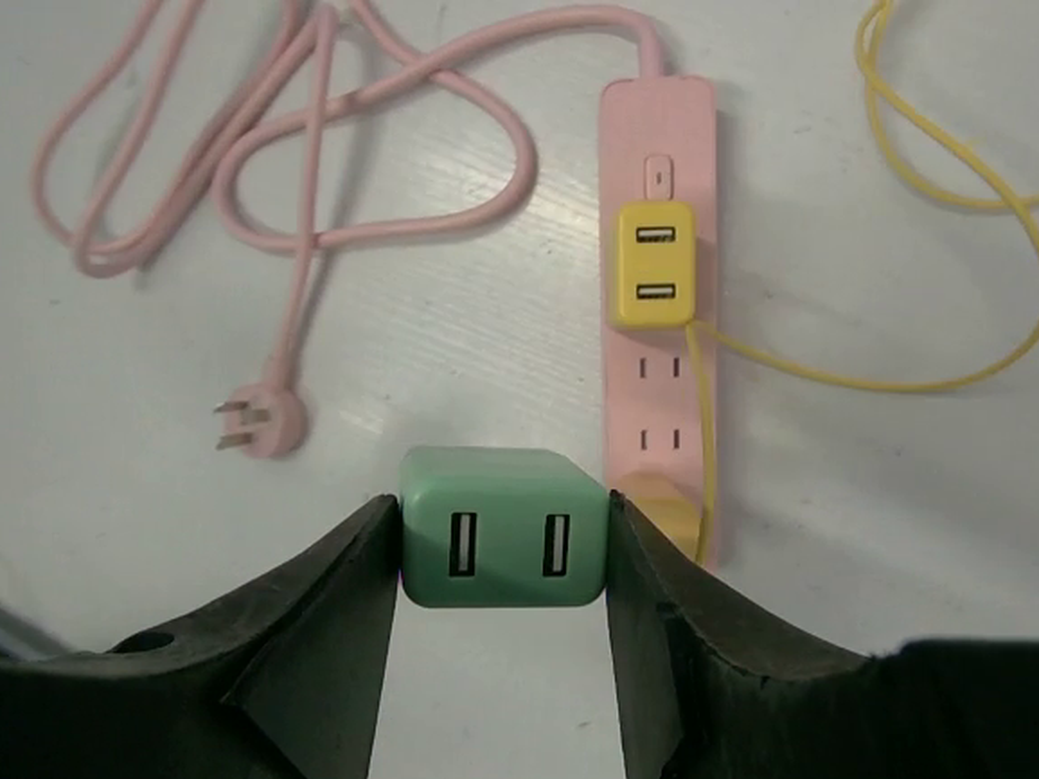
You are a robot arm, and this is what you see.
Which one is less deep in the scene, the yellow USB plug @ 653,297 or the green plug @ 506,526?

the green plug

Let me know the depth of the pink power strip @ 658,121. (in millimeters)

approx. 262 millimeters

